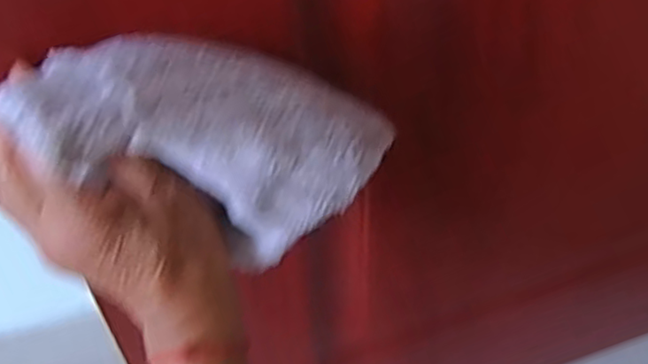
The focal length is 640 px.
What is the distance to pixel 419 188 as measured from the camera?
47.0 cm

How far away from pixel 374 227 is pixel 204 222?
8.05 inches

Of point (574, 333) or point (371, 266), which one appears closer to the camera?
point (371, 266)

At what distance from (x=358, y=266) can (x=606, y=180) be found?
0.242 m

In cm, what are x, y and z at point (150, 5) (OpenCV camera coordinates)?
(-7.8, -7.9, 29.2)

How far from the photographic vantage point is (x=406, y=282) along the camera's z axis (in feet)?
1.791

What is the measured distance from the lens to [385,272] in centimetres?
52.4

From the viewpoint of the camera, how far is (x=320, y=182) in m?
0.279

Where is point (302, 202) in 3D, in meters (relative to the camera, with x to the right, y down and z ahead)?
(-0.010, 0.009, 0.285)

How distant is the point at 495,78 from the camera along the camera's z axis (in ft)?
1.347

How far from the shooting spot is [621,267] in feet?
2.203

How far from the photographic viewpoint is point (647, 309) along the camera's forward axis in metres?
0.743

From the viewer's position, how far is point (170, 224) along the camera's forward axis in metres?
0.281

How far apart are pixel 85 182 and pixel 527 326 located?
52.9 centimetres

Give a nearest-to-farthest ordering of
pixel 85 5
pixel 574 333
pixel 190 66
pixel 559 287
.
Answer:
pixel 190 66 → pixel 85 5 → pixel 559 287 → pixel 574 333

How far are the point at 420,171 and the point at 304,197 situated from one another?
0.192 meters

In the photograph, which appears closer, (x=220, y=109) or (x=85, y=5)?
(x=220, y=109)

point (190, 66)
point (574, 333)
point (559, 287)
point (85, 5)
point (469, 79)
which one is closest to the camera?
point (190, 66)

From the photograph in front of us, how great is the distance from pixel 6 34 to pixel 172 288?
131mm

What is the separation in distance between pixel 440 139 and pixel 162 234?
0.228 m

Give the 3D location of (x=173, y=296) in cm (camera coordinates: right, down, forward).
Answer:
(-6.6, 5.0, 28.4)

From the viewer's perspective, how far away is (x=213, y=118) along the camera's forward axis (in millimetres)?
238
